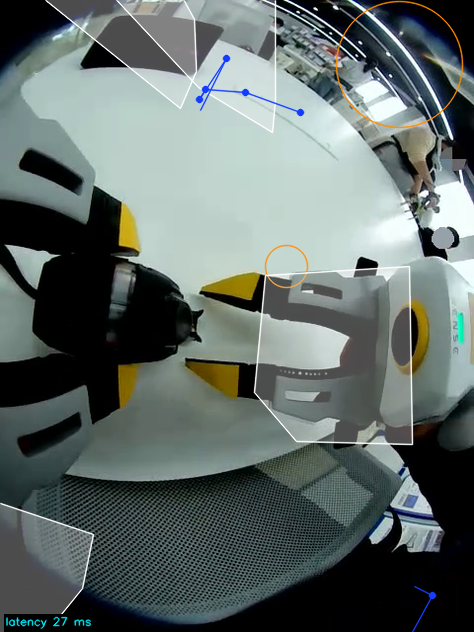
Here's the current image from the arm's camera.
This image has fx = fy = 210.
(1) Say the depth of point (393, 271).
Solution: 46.5cm
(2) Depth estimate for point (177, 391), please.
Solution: 16.2cm
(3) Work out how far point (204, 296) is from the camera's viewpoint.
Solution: 18.0cm
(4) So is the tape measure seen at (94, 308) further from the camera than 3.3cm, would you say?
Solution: yep
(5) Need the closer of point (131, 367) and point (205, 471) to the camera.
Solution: point (131, 367)
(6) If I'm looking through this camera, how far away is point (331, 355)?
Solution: 26.7cm
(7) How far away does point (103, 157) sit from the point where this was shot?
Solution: 13.1cm
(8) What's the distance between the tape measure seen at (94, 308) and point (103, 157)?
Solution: 17.8cm
